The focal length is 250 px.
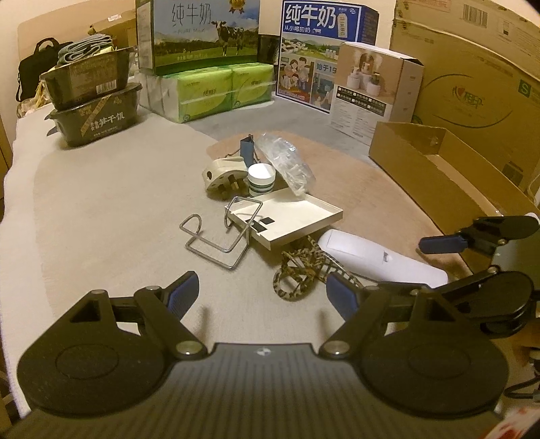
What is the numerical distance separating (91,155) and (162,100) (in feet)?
0.615

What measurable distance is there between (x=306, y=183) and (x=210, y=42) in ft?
1.342

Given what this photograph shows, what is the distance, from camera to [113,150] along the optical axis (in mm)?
369

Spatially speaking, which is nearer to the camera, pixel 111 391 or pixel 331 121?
pixel 111 391

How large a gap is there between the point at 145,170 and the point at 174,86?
190 millimetres

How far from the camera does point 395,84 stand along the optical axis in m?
0.335

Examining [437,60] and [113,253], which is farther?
[437,60]

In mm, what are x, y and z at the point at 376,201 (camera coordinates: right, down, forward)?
(146, -16, 301)

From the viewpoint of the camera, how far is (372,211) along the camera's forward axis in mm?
285

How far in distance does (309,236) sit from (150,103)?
0.493m

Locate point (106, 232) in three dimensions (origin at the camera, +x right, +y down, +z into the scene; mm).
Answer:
(-168, 20, 232)

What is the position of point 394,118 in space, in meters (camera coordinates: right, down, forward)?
(0.234, -0.171, 0.384)

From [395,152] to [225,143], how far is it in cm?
26.5

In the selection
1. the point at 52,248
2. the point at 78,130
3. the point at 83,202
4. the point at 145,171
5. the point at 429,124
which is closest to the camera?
the point at 52,248

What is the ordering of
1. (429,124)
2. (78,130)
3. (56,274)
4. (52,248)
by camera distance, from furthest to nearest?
(429,124) → (78,130) → (52,248) → (56,274)

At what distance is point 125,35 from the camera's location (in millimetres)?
859

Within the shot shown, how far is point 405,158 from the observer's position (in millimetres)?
308

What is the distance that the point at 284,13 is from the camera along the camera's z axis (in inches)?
18.63

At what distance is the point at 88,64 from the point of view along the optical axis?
30.7 cm

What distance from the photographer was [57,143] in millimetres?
402

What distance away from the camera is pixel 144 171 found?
12.67 inches

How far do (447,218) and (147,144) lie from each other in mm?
463

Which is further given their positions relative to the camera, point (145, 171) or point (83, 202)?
point (145, 171)
